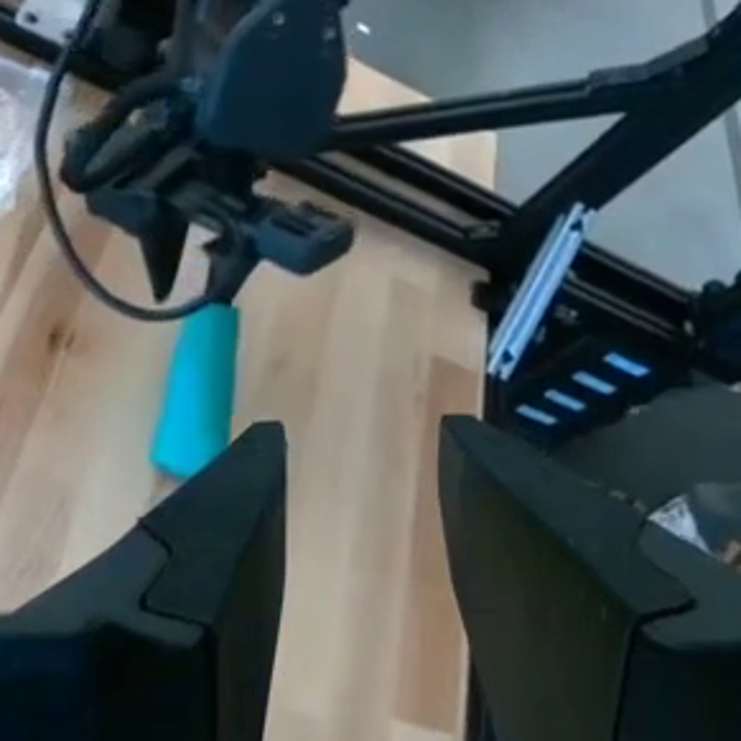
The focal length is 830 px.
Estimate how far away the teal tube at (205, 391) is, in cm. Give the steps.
True span ≈ 4.1 cm
Edge pixels: (167, 384), (232, 397)
Apparent span = √((232 − 167)² + (397 − 384)²) = 66 px
Distance from the camera = focal length × true span ÷ apparent span = 830 × 4.1 ÷ 66 = 51.6 cm
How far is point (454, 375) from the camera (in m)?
0.654
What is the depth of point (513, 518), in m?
0.077
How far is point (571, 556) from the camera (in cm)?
6.7
